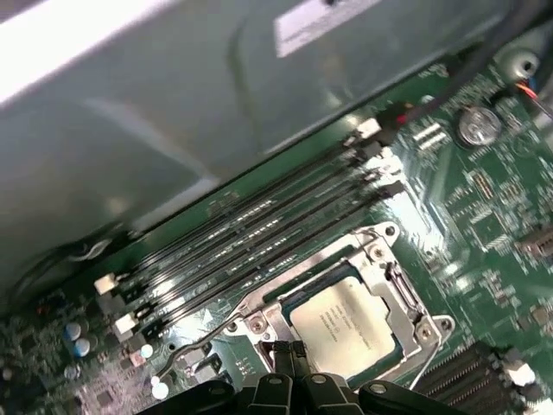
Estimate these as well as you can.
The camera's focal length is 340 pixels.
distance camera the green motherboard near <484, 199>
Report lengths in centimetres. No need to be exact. 18 cm
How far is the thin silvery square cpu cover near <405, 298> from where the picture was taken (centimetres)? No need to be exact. 17 cm
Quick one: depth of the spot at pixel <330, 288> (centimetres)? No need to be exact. 17 cm
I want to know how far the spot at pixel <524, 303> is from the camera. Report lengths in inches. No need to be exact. 7 in
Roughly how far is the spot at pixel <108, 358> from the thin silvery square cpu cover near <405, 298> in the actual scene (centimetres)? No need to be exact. 15 cm
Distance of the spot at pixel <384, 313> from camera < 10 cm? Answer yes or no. no
